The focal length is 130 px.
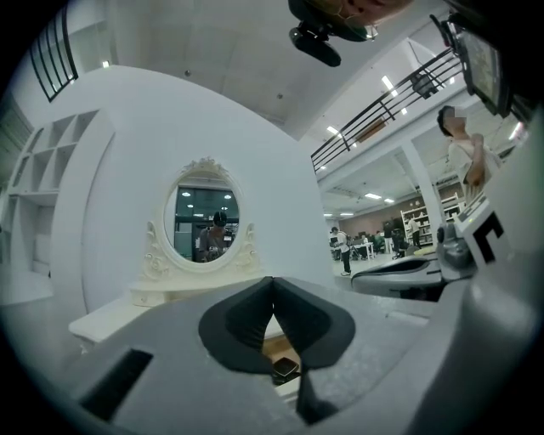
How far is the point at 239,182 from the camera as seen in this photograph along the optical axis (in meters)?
0.862

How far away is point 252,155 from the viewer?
0.974m

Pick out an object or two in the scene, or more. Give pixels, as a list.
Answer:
- compact [284, 368]
- oval mirror [204, 223]

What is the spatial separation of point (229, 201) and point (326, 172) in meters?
3.257

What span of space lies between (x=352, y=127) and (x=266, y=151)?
3232 mm

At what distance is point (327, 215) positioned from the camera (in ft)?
16.741

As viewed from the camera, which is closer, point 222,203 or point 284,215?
point 222,203

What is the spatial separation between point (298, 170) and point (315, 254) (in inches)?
31.05

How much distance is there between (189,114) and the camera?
80.2 cm

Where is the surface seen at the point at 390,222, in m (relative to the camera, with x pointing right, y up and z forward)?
(5.043, -0.301, 4.317)

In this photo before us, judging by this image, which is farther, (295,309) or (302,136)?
(302,136)

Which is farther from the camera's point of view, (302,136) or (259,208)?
(302,136)

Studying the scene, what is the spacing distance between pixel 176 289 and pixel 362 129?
155.47 inches

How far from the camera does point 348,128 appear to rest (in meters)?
2.771

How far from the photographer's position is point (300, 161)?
4.091 feet

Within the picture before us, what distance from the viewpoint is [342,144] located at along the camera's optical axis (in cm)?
294.4

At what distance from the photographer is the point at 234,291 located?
0.260ft

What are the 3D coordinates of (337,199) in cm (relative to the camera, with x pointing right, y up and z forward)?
(239.7, 58.8, 442.0)
